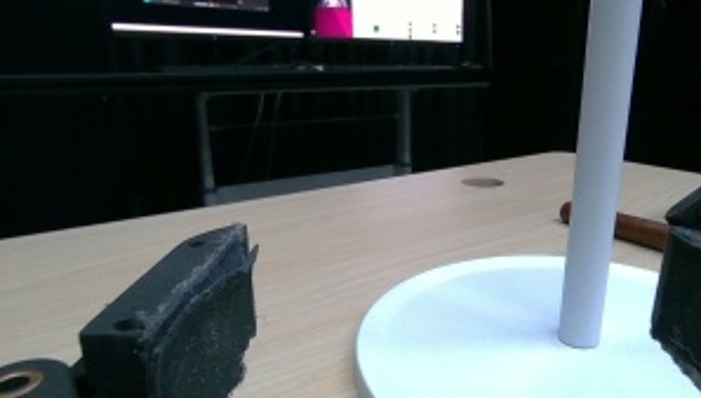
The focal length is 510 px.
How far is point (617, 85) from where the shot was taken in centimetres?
20.0

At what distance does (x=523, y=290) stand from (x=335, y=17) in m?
1.028

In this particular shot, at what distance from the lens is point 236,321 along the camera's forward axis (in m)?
0.091

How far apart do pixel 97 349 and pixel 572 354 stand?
20.4 centimetres

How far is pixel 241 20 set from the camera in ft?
3.451

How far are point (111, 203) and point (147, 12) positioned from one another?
1.927ft

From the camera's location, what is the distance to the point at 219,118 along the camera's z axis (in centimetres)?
148.9

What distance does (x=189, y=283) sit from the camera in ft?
0.249

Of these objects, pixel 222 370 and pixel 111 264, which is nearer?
pixel 222 370

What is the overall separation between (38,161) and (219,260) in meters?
1.427

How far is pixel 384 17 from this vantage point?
4.039 feet

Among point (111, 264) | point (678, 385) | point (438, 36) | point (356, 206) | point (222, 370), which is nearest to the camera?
point (222, 370)

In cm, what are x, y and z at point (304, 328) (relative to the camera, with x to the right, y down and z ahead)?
(-2.3, 6.8, 26.8)

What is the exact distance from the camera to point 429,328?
0.798 feet

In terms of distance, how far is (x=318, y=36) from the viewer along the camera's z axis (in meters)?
1.177

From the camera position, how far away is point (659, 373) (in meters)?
0.195

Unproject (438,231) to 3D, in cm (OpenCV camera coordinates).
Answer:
(7.4, 2.8, 41.9)

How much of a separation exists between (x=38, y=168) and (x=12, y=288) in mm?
1125

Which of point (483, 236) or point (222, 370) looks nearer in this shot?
point (222, 370)

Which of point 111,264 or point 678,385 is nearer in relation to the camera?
point 678,385

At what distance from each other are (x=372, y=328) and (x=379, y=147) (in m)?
1.492

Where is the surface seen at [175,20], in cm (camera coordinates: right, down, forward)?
(-30.7, -31.7, 95.7)

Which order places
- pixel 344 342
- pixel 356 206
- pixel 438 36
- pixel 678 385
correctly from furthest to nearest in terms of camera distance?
pixel 438 36 > pixel 356 206 > pixel 344 342 > pixel 678 385
